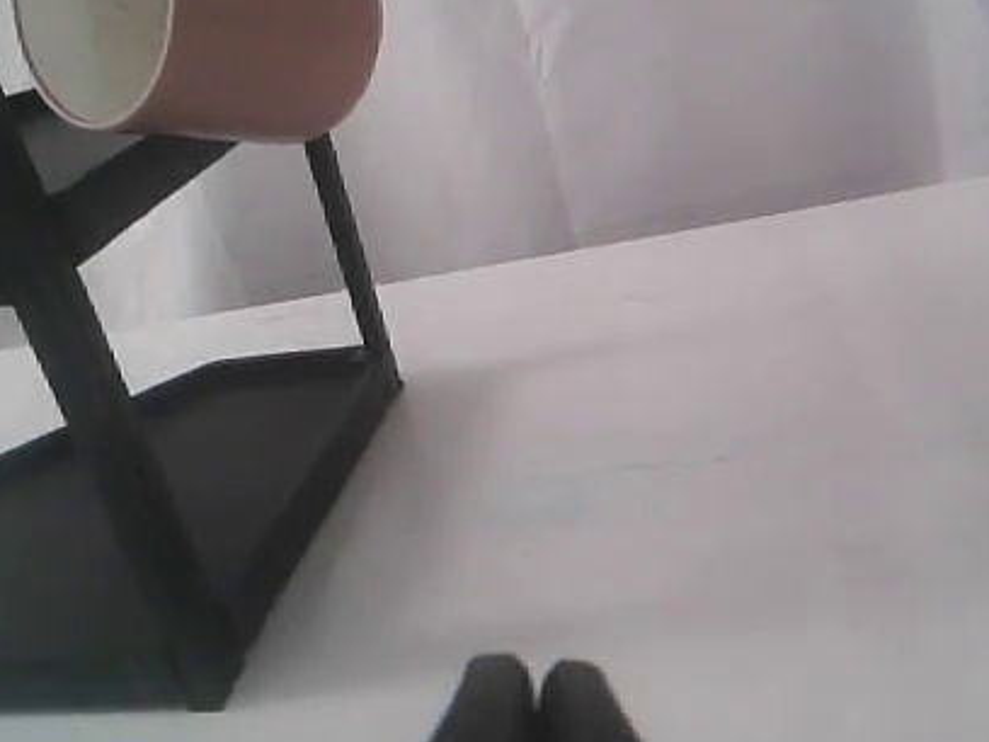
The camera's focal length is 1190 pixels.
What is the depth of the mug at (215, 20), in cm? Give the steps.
True size ≈ 11.6 cm
Edge pixels: (15, 20), (381, 20)
Size in the image = 381 - 15 = 366 px
Distance from the camera = focal length × true size / size in the image = 1190 × 11.6 / 366 = 37.7 cm
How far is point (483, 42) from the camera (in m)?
0.79
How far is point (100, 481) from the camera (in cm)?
39.5
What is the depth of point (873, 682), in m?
0.37
